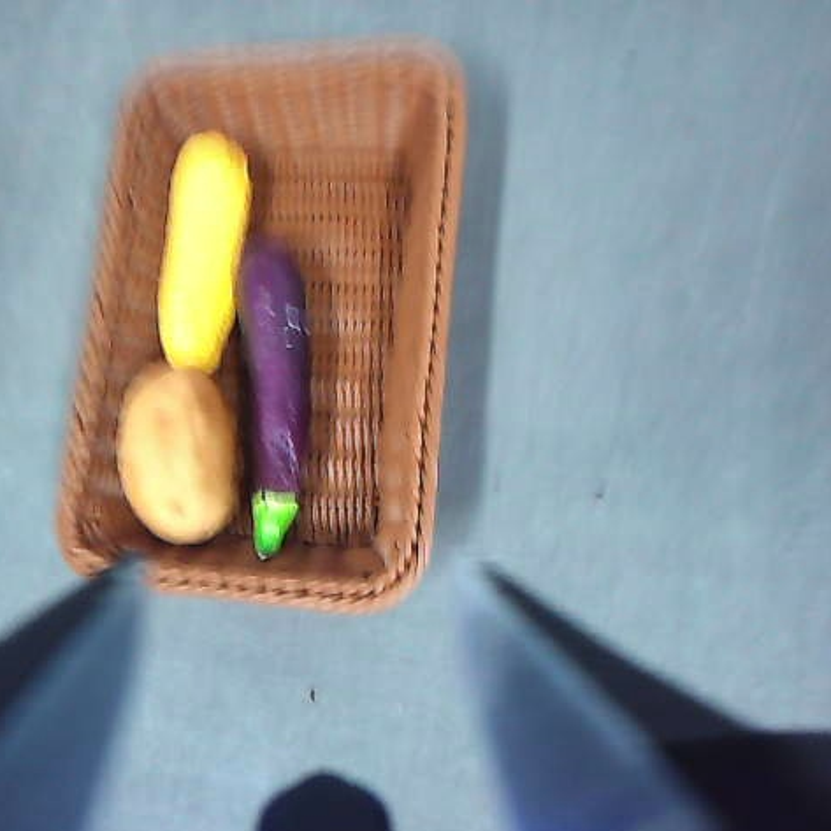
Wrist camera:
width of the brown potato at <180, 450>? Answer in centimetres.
6.3 centimetres
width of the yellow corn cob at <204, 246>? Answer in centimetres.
4.4 centimetres
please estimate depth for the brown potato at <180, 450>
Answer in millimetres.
404 millimetres
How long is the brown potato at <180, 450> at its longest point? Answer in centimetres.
9.2 centimetres
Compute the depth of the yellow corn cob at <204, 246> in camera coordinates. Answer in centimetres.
44.1 centimetres
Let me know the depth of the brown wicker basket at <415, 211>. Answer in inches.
17.4 inches
